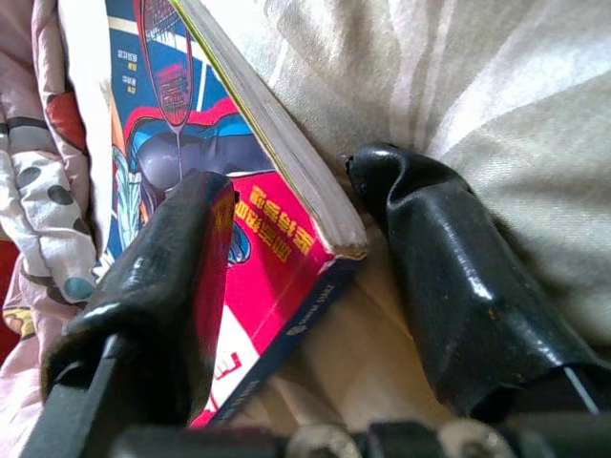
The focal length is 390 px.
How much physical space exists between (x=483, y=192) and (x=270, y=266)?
57 millimetres

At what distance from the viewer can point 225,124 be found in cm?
11.9

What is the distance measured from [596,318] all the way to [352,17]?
78 mm

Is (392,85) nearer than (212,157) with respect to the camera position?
Yes

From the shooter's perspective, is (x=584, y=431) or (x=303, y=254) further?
(x=303, y=254)

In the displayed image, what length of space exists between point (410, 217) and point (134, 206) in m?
0.17

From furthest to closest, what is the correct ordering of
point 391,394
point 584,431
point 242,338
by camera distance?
point 242,338
point 391,394
point 584,431

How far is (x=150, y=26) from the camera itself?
152 mm

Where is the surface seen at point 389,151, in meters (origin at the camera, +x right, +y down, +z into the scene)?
(0.018, -0.016, 0.080)

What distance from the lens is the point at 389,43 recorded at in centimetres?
8.3

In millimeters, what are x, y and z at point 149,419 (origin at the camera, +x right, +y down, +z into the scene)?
(-25, 32, 63)

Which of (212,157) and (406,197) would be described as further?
(212,157)

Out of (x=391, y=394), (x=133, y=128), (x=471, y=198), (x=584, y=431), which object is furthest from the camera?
(x=133, y=128)

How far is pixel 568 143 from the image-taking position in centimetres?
6.1

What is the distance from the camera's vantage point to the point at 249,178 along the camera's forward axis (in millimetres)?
110

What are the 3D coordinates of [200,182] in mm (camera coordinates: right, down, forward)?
(-21, -9, 80)

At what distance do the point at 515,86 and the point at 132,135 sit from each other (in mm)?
168

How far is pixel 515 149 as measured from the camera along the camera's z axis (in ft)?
0.23

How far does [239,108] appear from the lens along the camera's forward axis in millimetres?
113

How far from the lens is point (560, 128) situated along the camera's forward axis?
0.06 metres

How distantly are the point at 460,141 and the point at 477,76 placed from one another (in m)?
0.01

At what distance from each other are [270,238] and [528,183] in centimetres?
6.3

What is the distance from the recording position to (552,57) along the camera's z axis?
61 millimetres
